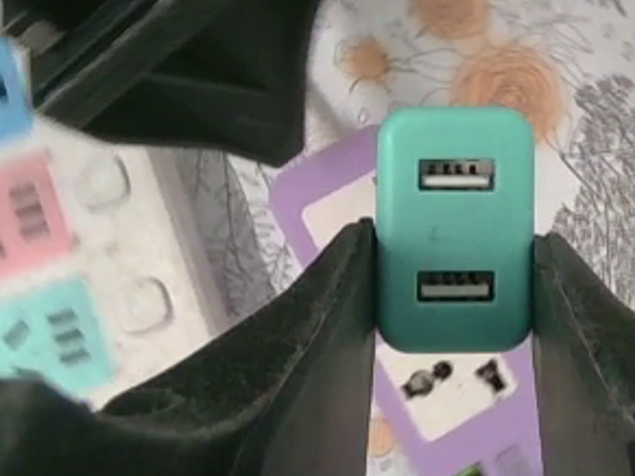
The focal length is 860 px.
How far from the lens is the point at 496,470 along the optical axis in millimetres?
268

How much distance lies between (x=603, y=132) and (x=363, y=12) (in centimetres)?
10.1

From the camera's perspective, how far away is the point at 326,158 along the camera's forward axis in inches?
11.15

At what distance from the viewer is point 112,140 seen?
21.3cm

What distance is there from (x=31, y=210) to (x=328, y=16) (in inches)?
4.79

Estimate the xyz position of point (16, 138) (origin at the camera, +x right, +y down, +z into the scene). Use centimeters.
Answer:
(-9.5, -3.3, 29.4)

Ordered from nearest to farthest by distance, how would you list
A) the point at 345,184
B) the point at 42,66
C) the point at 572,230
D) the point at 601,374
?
the point at 601,374 < the point at 42,66 < the point at 345,184 < the point at 572,230

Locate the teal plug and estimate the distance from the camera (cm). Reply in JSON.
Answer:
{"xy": [452, 208], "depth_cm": 13.7}

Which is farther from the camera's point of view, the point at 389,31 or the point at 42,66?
the point at 389,31

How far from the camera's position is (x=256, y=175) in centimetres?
31.6

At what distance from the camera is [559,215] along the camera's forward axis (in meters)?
0.303

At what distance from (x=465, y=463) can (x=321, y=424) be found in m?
0.194

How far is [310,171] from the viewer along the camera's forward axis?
11.14 inches

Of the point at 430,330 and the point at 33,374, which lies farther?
the point at 33,374

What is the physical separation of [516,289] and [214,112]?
0.388 feet

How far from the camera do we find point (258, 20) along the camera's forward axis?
0.207m

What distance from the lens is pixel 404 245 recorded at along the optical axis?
5.44 inches

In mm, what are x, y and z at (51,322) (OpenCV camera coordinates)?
(-81, 25, 287)
